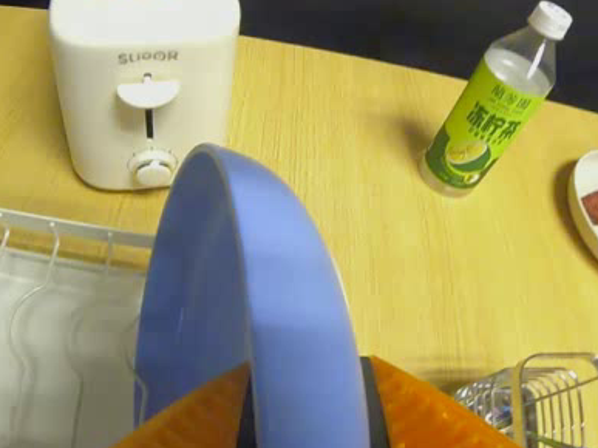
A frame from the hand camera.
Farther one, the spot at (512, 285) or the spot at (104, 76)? the spot at (512, 285)
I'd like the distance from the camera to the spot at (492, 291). 38.6 cm
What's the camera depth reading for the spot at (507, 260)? 40.7 cm
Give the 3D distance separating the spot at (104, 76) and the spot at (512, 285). 35.2 cm
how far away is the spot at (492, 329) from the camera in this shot 36.3 cm
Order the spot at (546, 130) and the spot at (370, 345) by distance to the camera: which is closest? the spot at (370, 345)
